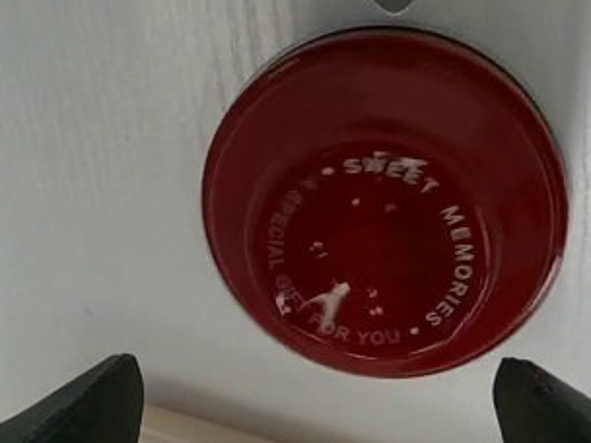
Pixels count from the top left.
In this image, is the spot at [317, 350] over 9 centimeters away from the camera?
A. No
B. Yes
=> B
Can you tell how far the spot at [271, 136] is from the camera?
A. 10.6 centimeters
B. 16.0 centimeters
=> B
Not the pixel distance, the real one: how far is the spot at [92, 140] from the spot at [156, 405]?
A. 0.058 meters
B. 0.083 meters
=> B
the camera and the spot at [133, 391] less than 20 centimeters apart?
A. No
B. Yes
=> B
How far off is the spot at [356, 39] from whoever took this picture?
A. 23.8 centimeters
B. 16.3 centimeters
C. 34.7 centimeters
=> B
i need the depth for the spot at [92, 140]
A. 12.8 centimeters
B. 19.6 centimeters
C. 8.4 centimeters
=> B
